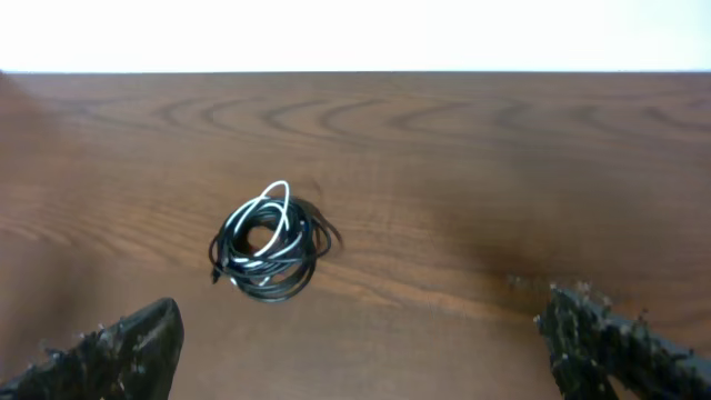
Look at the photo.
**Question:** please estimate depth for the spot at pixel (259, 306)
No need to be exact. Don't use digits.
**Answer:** thirty-nine centimetres

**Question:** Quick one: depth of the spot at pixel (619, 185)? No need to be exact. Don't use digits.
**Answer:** thirty-eight centimetres

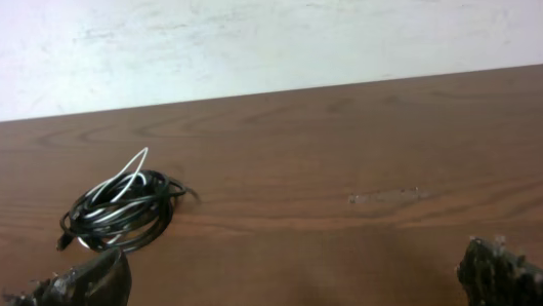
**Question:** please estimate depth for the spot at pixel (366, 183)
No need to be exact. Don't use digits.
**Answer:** thirty-seven centimetres

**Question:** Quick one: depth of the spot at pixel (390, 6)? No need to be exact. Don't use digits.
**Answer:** fifty-three centimetres

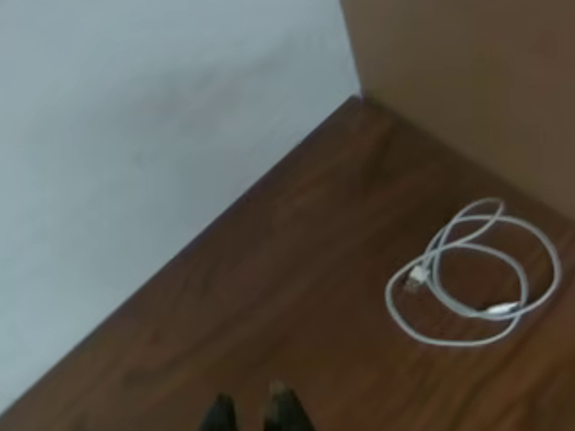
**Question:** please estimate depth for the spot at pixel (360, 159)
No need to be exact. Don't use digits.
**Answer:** sixty-three centimetres

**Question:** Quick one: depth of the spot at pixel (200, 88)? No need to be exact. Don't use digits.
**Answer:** fifty-two centimetres

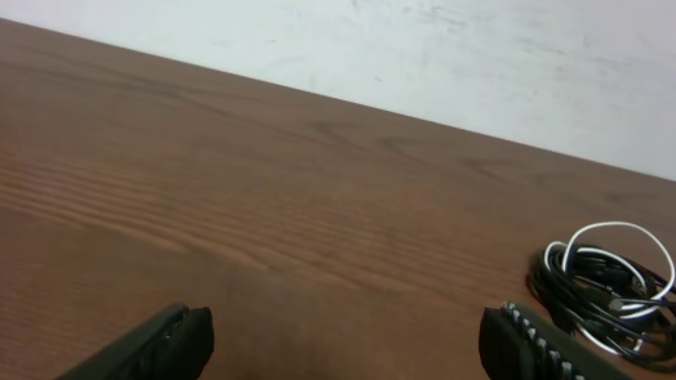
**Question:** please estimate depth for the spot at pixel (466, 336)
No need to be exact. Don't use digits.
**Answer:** thirty-one centimetres

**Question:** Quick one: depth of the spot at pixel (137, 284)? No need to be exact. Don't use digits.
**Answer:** twenty-nine centimetres

